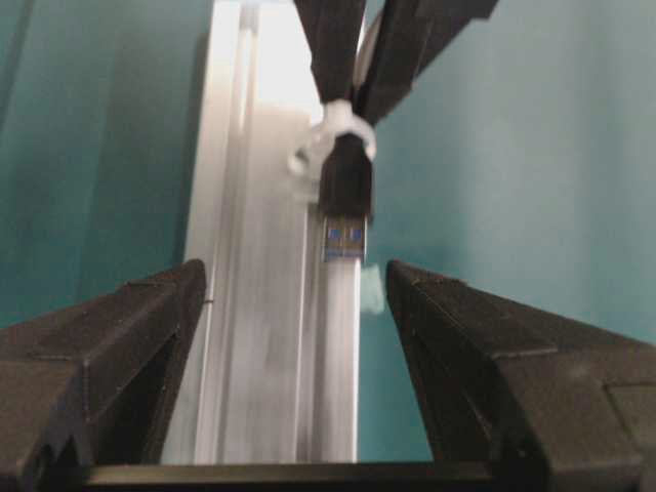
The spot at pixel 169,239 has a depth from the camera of 10in.
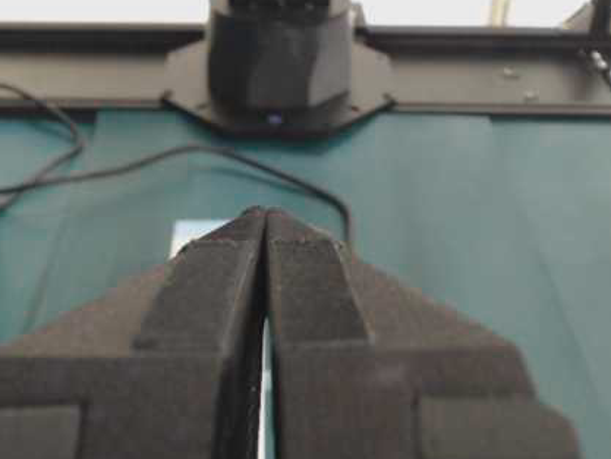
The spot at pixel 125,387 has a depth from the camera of 3in.
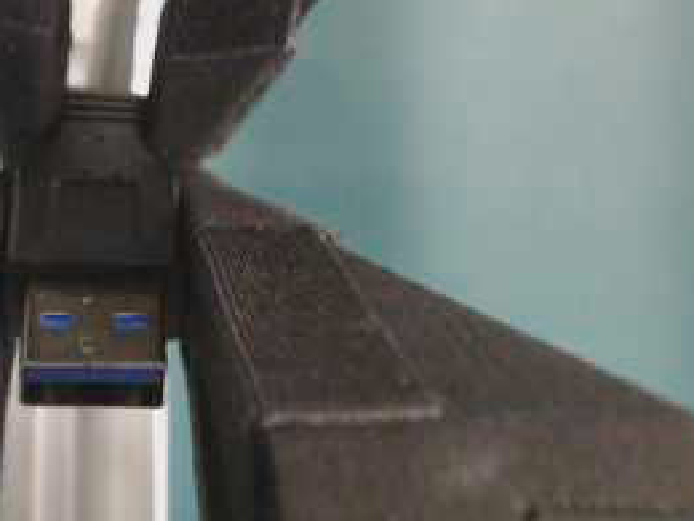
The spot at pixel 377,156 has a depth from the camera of 12in.
